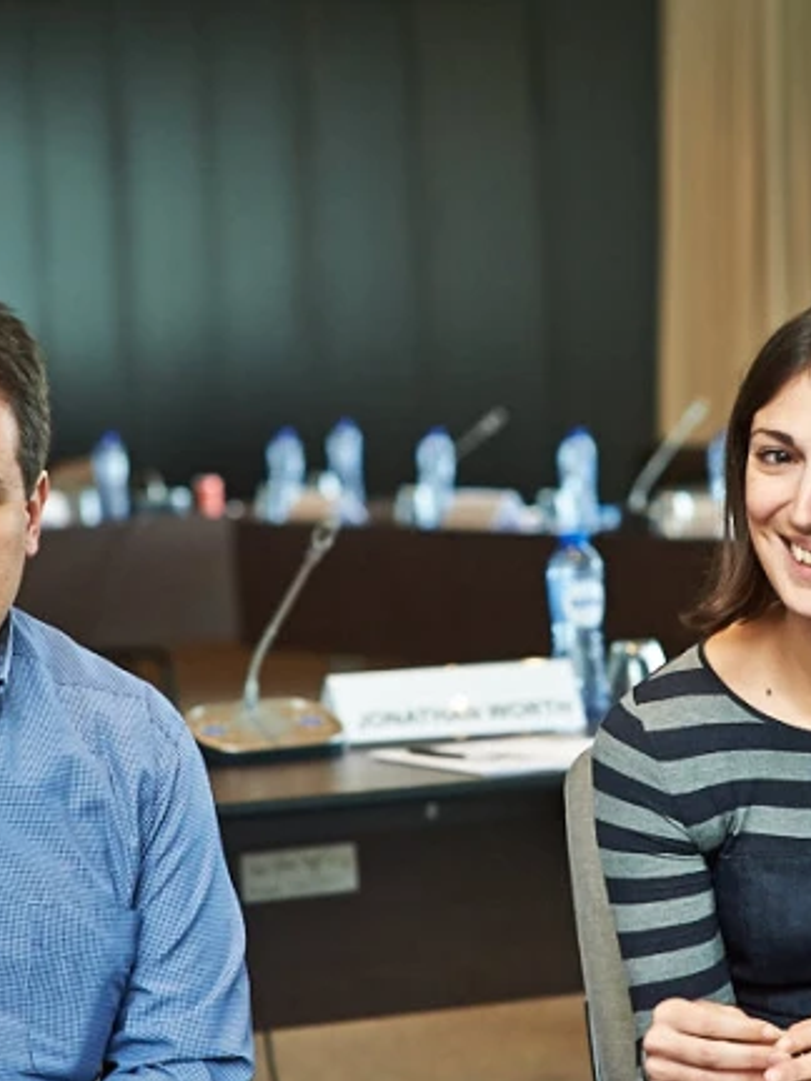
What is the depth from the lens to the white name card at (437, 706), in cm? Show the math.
Edge pixels: (327, 708), (581, 693)
Real size parallel to the image plane ~ 35.1 cm
Size in pixels = sqrt((581 - 327)**2 + (708 - 693)**2) = 254 px
Focal length ~ 2500 px
Distance = focal length * real size / size in pixels = 2500 * 35.1 / 254 = 345.5 cm
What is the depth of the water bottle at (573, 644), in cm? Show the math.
Edge pixels: (580, 535), (588, 731)
Real size parallel to the image plane ~ 31.9 cm
Size in pixels = sqrt((588 - 580)**2 + (731 - 535)**2) = 196 px
Distance = focal length * real size / size in pixels = 2500 * 31.9 / 196 = 406.9 cm
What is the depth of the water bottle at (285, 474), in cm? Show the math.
Edge pixels: (289, 427), (279, 522)
Real size parallel to the image plane ~ 30.1 cm
Size in pixels = sqrt((289 - 279)**2 + (522 - 427)**2) = 96 px
Distance = focal length * real size / size in pixels = 2500 * 30.1 / 96 = 783.9 cm
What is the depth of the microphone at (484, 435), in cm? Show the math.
Edge pixels: (456, 456), (508, 409)
Real size parallel to the image plane ~ 29.7 cm
Size in pixels = sqrt((508 - 456)**2 + (456 - 409)**2) = 70 px
Distance = focal length * real size / size in pixels = 2500 * 29.7 / 70 = 1060.7 cm
